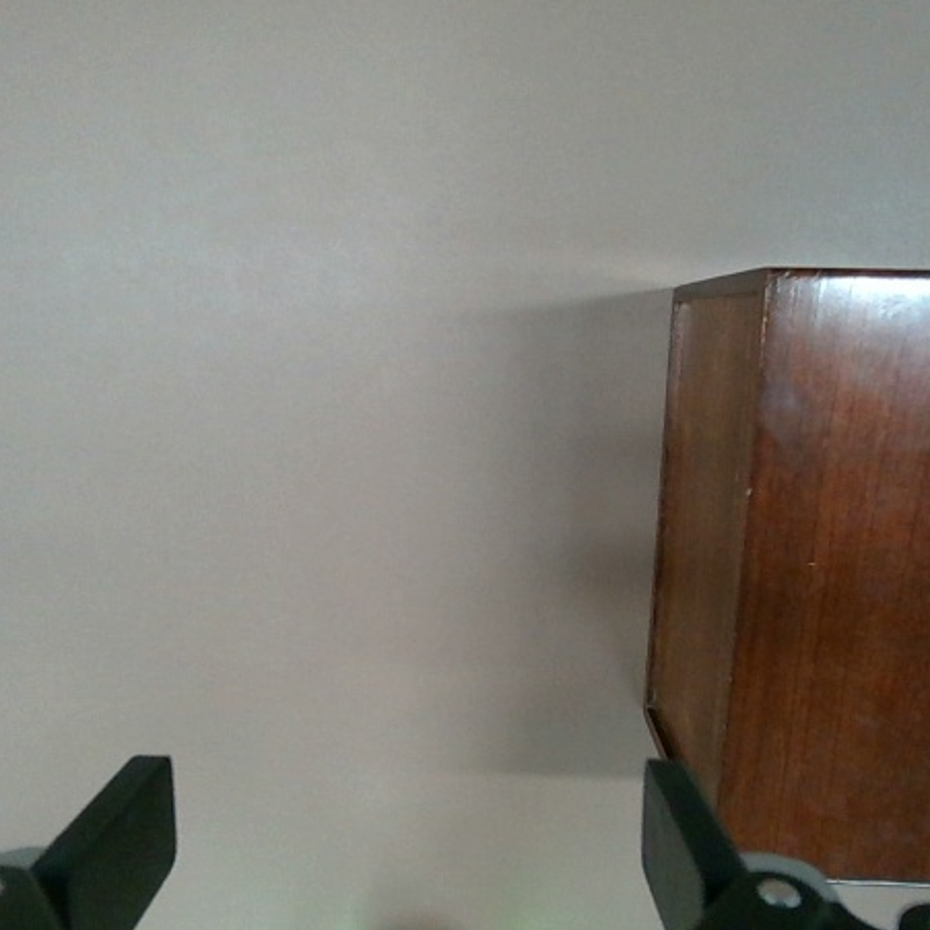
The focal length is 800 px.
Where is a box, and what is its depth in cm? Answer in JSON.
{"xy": [906, 576], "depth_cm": 42.2}
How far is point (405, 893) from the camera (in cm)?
72.0
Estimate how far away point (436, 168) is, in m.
0.59
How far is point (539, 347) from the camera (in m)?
0.61
